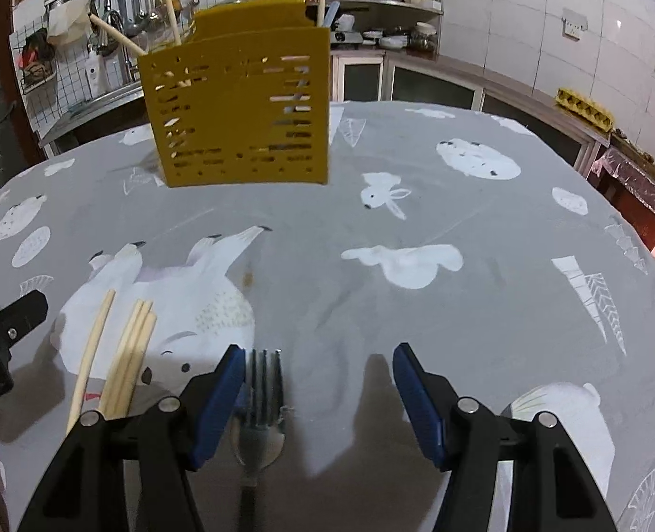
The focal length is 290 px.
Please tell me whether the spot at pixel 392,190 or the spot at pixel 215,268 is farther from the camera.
spot at pixel 392,190
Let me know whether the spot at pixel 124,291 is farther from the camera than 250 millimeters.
no
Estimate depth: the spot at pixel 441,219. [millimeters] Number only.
207
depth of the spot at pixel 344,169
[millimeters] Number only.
252
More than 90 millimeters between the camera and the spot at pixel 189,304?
yes
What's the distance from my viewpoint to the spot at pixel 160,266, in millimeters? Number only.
171
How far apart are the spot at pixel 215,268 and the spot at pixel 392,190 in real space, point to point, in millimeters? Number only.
150
